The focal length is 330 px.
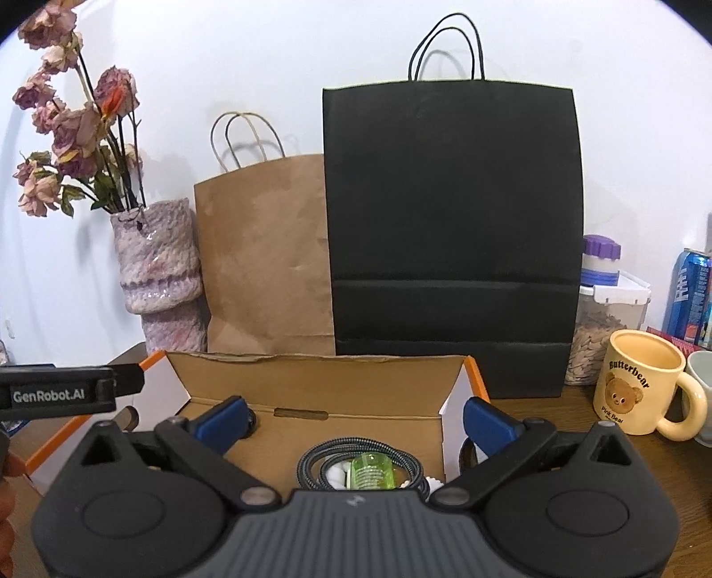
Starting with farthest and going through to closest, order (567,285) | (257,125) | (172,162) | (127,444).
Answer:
(172,162) → (257,125) → (567,285) → (127,444)

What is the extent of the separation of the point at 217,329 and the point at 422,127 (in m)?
0.377

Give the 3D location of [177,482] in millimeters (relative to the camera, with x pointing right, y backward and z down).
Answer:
(-36, -54, 33)

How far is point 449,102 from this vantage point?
0.813 feet

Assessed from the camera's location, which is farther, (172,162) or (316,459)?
(172,162)

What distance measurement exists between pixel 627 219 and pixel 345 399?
1.462 ft

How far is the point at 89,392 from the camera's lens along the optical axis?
0.119m

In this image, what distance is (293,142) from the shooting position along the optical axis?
39.5 centimetres

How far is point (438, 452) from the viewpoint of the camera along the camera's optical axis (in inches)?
10.45

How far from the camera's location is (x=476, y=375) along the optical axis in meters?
0.249

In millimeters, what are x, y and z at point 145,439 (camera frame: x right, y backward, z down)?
(-60, -75, 34)

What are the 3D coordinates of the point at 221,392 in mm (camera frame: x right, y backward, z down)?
(-153, -344, 81)

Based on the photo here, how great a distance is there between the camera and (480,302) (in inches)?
12.08

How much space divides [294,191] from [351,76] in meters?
0.180

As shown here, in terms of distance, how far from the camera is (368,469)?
21.7cm

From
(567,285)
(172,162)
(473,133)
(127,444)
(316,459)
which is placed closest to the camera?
(127,444)

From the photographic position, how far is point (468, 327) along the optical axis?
0.318m

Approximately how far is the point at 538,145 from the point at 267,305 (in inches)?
13.85

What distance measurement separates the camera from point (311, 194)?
362 millimetres

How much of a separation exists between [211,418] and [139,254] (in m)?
0.378

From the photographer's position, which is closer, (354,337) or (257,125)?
(354,337)

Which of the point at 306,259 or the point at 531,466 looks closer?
the point at 531,466

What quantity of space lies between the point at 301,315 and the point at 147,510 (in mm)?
354
